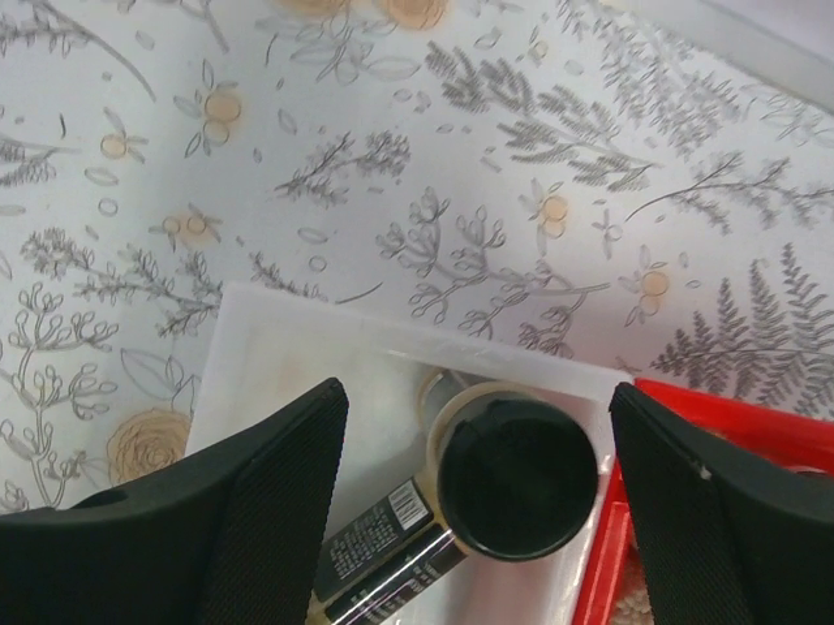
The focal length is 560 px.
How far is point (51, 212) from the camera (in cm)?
20.7
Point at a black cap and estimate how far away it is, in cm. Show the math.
Location: (519, 461)
Edge pixels: (517, 400), (517, 560)
Apparent size = 560 - 400 = 160 px
Physical size ≈ 3.8 cm
Distance from the camera = focal length · physical size / apparent size = 560 · 3.8 / 160 = 13.3 cm
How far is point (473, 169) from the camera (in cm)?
23.6
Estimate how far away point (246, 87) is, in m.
0.217
